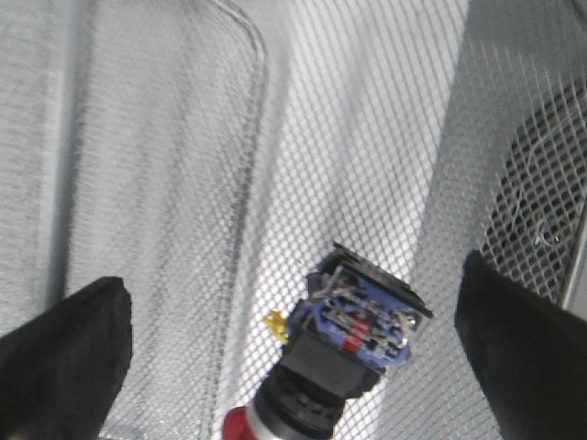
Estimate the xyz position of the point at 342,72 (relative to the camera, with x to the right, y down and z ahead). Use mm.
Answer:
(27, -70, 248)

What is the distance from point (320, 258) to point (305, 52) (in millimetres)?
117

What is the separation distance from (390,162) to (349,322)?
133mm

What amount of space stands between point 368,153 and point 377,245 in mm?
53

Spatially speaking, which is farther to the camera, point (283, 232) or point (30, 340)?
point (283, 232)

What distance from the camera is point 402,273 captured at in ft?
0.84

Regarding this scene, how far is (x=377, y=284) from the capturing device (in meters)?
0.14

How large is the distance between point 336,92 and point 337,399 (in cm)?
16.3

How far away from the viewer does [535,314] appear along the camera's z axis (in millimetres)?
80

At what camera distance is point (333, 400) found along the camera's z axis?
14.3cm

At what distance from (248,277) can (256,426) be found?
12.9 cm

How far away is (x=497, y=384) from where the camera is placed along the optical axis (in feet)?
0.28

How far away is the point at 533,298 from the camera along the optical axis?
0.09 m

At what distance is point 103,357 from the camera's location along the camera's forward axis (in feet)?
0.28

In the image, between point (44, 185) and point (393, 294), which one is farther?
point (393, 294)

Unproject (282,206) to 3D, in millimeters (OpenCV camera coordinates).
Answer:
(-7, 4, 264)

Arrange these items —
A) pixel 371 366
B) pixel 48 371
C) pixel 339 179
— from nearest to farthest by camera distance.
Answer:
pixel 48 371 < pixel 371 366 < pixel 339 179

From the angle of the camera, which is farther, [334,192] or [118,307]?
[334,192]

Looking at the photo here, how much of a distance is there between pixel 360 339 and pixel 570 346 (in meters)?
0.07

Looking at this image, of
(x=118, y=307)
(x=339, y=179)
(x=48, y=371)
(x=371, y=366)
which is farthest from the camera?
(x=339, y=179)

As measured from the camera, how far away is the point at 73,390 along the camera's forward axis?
0.07m

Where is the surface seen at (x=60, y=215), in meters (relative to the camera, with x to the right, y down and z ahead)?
(-0.056, 0.004, 0.110)

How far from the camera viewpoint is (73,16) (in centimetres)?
10.0
